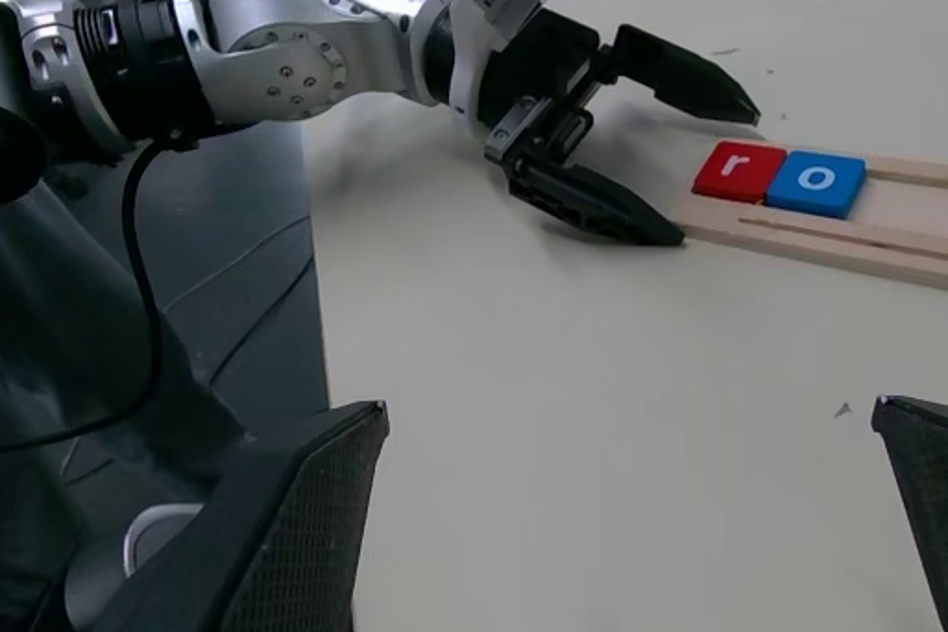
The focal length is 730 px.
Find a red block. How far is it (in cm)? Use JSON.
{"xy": [738, 172], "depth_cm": 30.6}
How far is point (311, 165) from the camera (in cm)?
42.0
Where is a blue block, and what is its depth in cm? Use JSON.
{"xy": [815, 182], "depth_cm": 28.9}
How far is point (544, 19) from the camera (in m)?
0.321
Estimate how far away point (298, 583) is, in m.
0.070
